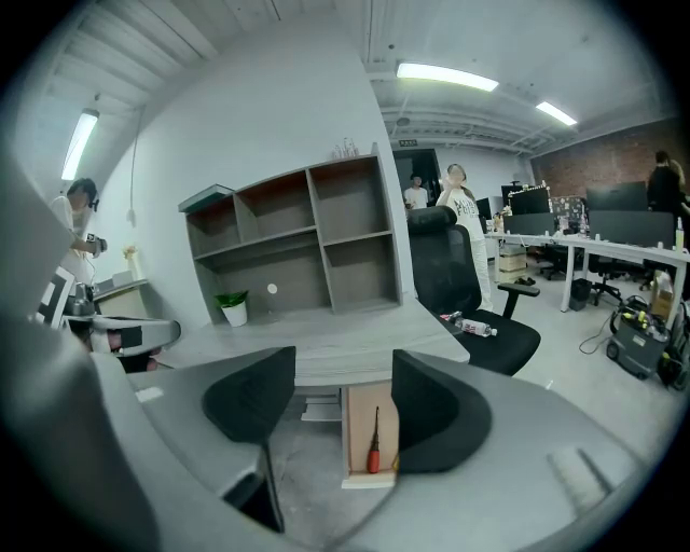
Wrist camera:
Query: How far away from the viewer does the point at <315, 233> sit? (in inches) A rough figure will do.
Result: approximately 26 inches
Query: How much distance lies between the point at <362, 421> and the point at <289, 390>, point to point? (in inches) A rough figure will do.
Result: approximately 16 inches
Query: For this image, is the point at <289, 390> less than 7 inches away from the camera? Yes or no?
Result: yes
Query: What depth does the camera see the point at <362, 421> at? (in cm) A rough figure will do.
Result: approximately 32 centimetres
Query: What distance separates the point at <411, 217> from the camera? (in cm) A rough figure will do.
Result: approximately 92 centimetres
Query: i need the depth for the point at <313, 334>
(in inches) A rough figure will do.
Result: approximately 20 inches
